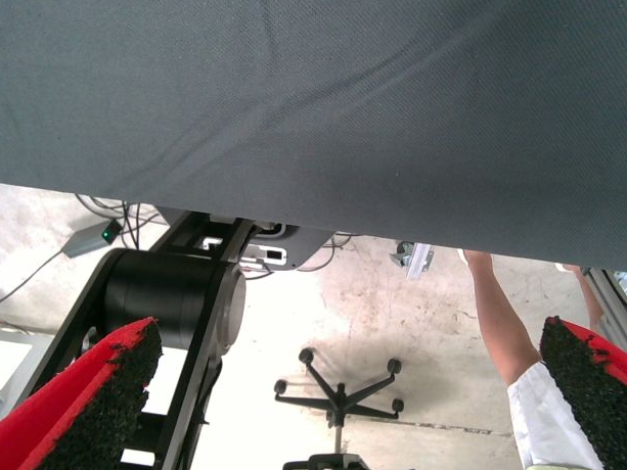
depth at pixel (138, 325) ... 0.09 meters
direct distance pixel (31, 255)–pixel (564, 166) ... 2.03 meters
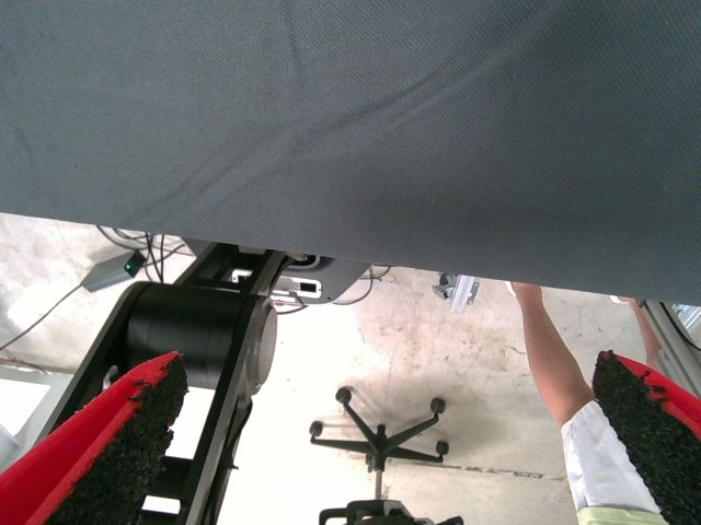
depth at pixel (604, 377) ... 0.09 meters
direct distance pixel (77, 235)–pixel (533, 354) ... 1.52 meters
